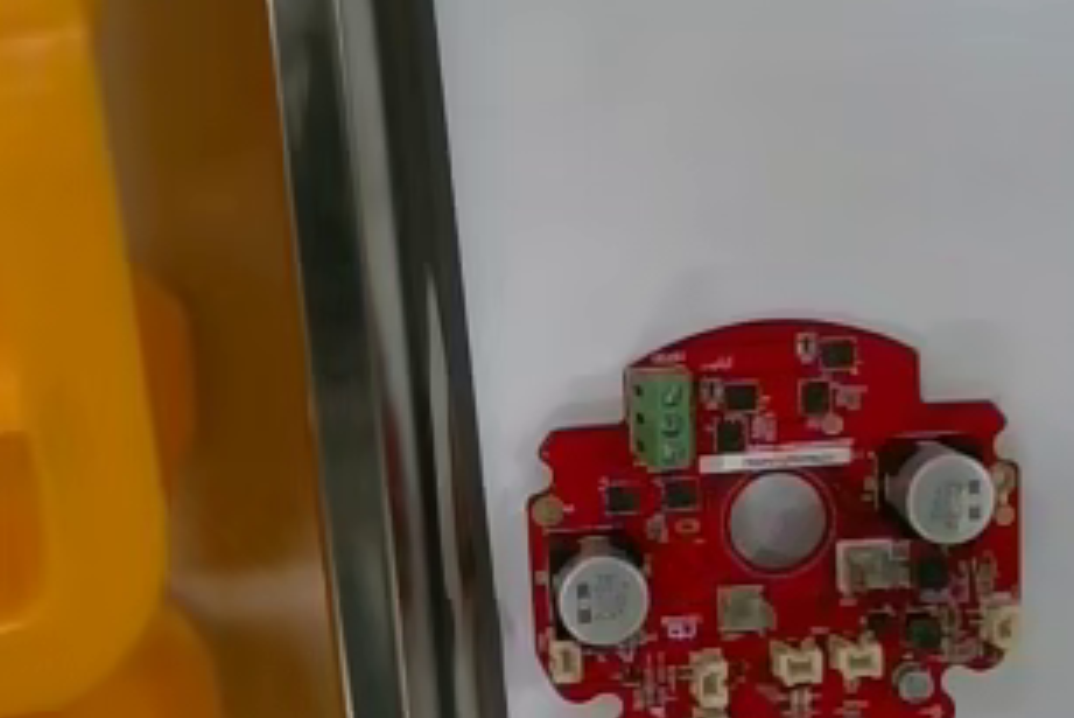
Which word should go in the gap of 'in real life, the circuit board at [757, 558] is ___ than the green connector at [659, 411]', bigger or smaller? Bigger
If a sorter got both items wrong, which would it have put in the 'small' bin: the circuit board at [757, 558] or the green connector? The circuit board
